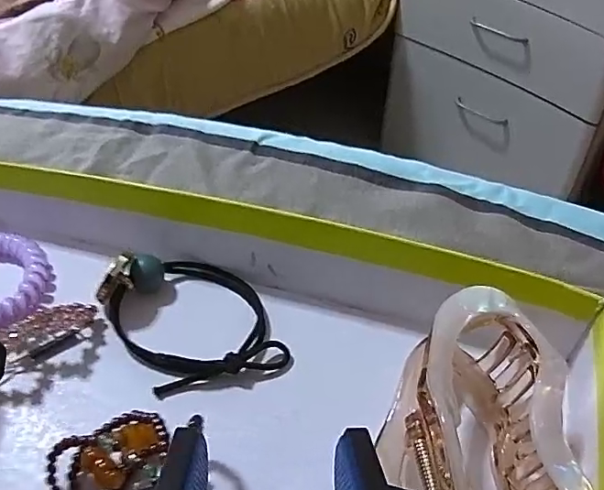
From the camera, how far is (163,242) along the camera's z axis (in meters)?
0.20

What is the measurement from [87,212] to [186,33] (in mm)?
572

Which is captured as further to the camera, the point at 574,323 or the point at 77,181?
the point at 77,181

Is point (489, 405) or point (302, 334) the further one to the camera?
point (302, 334)

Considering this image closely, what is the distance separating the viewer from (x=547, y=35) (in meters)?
0.75

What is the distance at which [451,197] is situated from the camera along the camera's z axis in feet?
0.80

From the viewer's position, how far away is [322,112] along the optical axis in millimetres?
1206

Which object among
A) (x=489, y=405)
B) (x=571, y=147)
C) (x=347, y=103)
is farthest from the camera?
(x=347, y=103)

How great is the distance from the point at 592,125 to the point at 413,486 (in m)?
0.81

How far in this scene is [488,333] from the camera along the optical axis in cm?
14.7

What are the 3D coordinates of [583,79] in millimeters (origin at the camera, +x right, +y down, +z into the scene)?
(423, -257, 750)

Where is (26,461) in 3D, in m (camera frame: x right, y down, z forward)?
(-0.083, 0.064, 0.146)

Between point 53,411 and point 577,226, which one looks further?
point 577,226

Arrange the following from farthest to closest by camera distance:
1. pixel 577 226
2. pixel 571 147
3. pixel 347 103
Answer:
pixel 347 103, pixel 571 147, pixel 577 226

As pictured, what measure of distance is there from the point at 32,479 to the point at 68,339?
0.05 m

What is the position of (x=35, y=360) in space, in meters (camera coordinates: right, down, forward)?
(-0.089, 0.037, 0.172)

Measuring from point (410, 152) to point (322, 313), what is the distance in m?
0.92

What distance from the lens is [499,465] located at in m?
0.12

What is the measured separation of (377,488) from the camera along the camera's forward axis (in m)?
0.09

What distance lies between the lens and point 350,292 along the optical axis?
0.19m

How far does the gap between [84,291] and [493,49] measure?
81.8 cm

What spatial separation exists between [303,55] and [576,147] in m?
0.45

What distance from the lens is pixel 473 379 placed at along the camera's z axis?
5.41 inches
